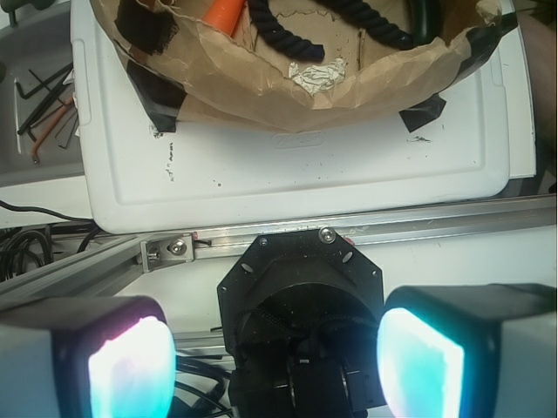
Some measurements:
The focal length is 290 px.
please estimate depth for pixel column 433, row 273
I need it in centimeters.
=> 27.9 cm
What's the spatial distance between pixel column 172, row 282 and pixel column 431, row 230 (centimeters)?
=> 25.8 cm
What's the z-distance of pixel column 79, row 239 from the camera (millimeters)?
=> 278 mm
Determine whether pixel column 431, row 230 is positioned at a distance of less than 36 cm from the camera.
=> yep
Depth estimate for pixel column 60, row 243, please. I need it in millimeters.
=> 277 mm
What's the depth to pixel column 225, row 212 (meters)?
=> 0.273 m
